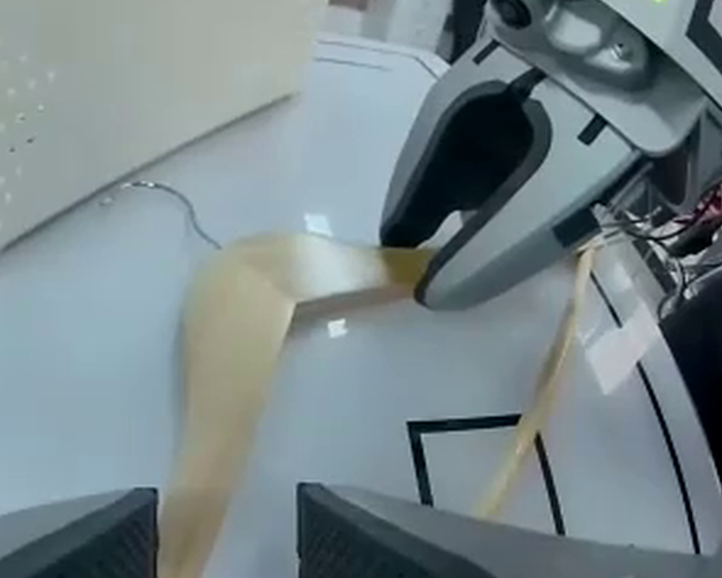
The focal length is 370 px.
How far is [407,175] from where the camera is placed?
0.187 m

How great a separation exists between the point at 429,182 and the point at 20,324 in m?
0.203

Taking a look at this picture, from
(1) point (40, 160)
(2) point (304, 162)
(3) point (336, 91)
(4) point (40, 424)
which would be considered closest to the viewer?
(4) point (40, 424)

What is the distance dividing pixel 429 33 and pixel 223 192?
3187mm

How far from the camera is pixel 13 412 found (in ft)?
0.313

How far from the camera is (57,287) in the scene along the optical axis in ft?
0.437

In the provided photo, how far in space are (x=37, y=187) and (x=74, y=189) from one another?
2.3 centimetres

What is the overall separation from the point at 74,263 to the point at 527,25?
0.736 feet

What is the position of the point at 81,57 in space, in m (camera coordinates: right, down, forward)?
(-0.109, -0.102, 0.113)

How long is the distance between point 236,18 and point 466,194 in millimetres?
162

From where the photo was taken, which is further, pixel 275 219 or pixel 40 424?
pixel 275 219

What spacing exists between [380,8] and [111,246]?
3399 millimetres

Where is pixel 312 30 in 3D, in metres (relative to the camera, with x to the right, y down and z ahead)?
(-0.026, -0.200, 0.259)

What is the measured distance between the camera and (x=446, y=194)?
0.191 metres

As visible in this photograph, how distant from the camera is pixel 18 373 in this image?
10.4 centimetres

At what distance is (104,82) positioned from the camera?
131 mm

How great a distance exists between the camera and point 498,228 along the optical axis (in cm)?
14.6

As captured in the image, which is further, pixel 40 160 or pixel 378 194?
pixel 378 194

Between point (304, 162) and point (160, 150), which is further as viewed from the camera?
point (304, 162)

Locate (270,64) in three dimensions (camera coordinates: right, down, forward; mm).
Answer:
(-55, -161, 241)

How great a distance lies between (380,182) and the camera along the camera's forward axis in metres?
0.264

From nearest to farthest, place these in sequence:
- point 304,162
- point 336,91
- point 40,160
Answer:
point 40,160 → point 304,162 → point 336,91

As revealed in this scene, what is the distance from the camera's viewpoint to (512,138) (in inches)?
7.10
